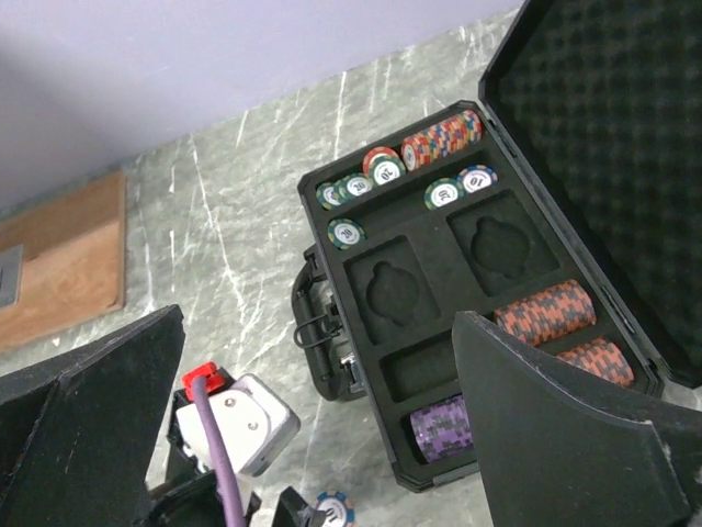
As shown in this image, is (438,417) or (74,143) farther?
(74,143)

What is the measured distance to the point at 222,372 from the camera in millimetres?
275

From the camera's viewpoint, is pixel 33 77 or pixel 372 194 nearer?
pixel 372 194

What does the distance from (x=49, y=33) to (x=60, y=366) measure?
23.50 inches

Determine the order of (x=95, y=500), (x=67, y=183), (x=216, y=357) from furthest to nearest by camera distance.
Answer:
(x=67, y=183) > (x=216, y=357) > (x=95, y=500)

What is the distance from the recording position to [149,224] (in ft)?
2.102

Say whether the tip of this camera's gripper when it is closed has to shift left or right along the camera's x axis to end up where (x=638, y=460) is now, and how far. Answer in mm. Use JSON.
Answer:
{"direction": "right", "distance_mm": 47}

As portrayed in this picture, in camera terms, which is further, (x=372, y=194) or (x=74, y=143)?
(x=74, y=143)

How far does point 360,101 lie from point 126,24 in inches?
11.51

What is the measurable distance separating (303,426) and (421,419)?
143 mm

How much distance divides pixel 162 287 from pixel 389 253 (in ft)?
0.993

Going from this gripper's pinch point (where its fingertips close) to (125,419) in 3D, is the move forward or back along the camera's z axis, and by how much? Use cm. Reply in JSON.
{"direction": "back", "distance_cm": 4.1}

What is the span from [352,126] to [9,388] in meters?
0.562

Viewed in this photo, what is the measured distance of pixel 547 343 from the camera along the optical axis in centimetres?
38.1

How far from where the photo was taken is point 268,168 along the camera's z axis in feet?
2.031

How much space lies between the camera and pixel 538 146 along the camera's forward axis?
0.460 meters

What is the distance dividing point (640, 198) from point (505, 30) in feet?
1.085

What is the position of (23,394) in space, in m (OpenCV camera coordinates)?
(-0.055, 0.022, 0.077)

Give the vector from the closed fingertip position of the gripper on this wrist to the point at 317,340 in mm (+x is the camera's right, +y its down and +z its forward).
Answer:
(-22, 59, 324)

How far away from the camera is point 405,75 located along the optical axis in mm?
615

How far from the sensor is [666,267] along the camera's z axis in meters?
0.363

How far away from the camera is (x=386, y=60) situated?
2.084ft

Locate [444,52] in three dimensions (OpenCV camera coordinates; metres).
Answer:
(0.120, -0.271, 0.612)

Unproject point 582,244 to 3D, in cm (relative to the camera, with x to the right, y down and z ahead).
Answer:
(19.2, -1.6, 40.0)

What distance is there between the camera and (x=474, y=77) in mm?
582

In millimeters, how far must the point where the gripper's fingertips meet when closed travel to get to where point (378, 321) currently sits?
298

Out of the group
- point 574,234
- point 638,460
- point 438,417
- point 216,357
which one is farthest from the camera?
point 216,357
